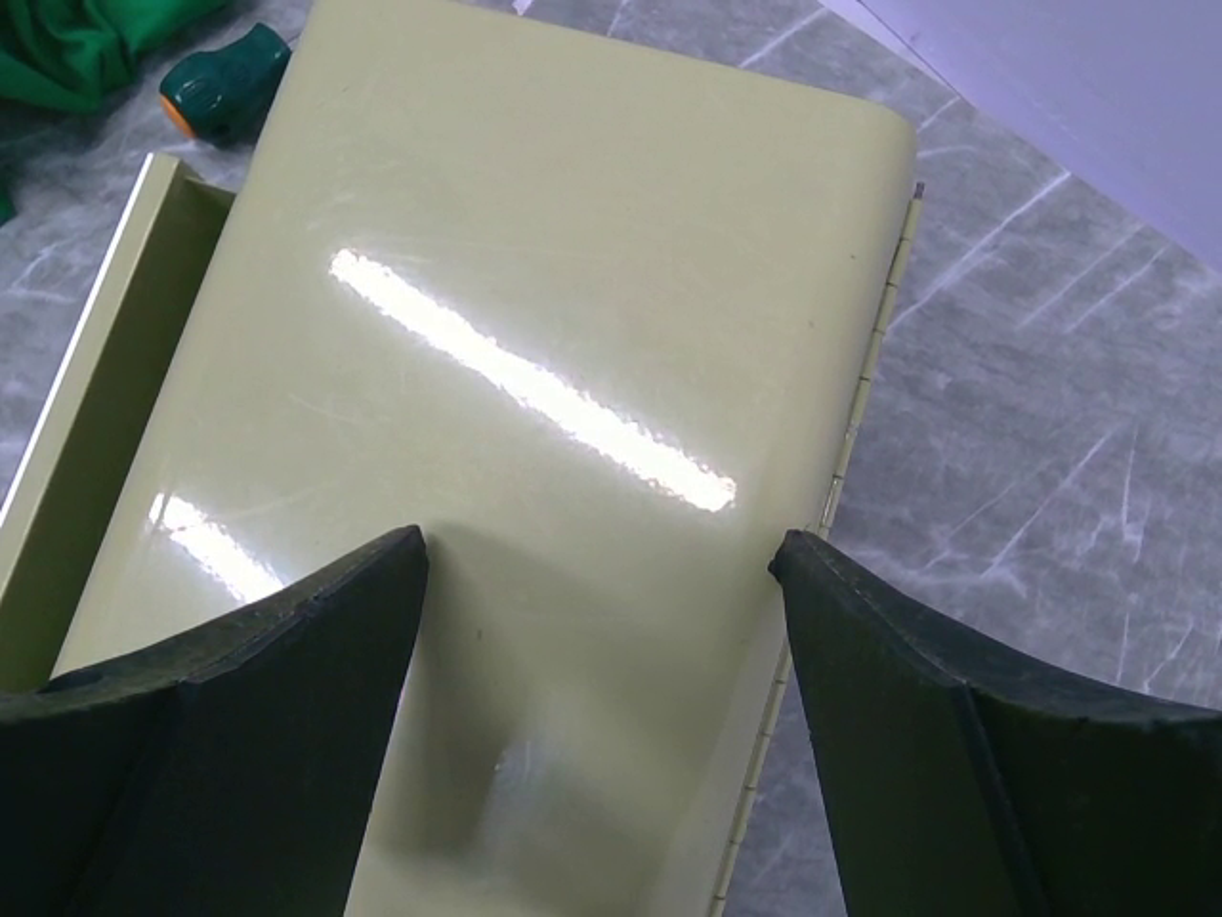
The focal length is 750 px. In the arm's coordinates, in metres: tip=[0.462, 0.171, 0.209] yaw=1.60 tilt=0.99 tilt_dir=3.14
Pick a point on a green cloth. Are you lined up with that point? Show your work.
Green cloth: pixel (69, 52)
Going straight down, the gripper lands at: (599, 547)
Gap right in the image ≈ -0.233 m
Gap up in the image ≈ 0.212 m
Image right, in the arm's axes = (cos(yaw), sin(yaw)) = (cos(1.60), sin(1.60)) = (-0.029, 1.000)
Image up, in the arm's axes = (-sin(yaw), cos(yaw)) = (-1.000, -0.029)
Move = gap right × image right + gap up × image up = -0.233 × (-0.029, 1.000) + 0.212 × (-1.000, -0.029) = (-0.205, -0.239) m
New position = tip + move = (0.462, 0.171) + (-0.205, -0.239) = (0.257, -0.068) m
Length of the move = √((-0.205)² + (-0.239)²) = 0.315 m
Lined up (within 0.02 m)? 0.315 ≥ 0.02, so no
